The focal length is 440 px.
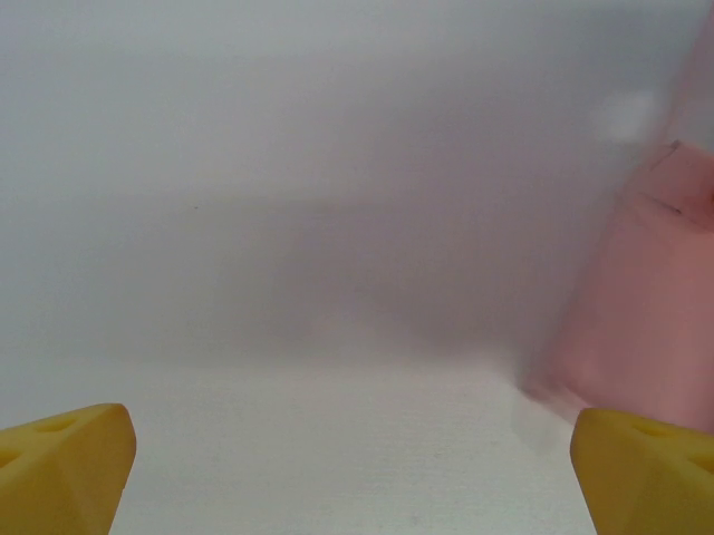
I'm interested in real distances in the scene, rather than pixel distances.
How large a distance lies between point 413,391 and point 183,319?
13.1 centimetres

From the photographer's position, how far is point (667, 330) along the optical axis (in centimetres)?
24.7

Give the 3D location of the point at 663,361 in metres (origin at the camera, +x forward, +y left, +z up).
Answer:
(0.242, -0.173, -0.053)

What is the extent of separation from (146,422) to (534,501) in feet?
0.666

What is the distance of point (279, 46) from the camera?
286mm

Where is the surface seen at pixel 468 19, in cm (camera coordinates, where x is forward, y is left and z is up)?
(29.8, -7.9, 17.0)

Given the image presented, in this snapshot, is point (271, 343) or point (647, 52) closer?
point (271, 343)

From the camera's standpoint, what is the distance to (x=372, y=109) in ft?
0.907

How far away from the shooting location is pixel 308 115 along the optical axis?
0.274m

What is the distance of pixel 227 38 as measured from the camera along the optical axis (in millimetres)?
286

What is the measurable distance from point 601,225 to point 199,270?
0.783 feet

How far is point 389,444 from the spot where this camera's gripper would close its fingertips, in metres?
0.145

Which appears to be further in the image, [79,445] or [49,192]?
[49,192]

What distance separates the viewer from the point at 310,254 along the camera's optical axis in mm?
250

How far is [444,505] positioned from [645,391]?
0.415 feet

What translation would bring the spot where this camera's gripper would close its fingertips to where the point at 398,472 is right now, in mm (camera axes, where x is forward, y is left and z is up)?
(129, -21, -70)

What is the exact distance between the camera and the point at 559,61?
291mm

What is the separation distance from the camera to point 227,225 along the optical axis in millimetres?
253

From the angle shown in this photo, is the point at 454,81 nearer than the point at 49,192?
No

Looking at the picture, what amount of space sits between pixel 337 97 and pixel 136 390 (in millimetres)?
208

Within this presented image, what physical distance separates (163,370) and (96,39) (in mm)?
220

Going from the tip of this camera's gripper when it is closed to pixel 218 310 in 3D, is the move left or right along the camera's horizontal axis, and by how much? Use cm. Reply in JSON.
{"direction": "left", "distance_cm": 7.6}

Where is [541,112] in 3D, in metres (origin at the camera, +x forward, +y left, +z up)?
(0.281, -0.122, 0.100)

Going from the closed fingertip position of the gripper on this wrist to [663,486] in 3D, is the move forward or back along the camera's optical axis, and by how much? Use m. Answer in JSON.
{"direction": "back", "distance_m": 0.024}

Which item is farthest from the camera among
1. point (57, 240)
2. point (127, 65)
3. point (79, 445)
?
point (127, 65)

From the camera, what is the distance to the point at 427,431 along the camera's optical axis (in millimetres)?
228

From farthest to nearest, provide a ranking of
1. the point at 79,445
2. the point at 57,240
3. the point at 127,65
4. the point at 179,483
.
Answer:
the point at 127,65 → the point at 57,240 → the point at 179,483 → the point at 79,445
